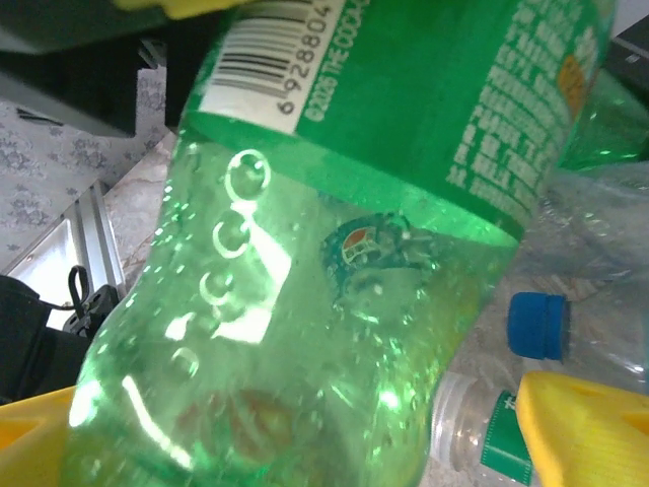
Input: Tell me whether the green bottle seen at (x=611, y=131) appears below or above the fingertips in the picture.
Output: Above
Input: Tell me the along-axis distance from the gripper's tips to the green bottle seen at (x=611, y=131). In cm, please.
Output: 12.8 cm
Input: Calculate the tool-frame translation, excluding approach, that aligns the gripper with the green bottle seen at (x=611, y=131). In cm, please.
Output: Right: 14.0 cm / up: 4.0 cm
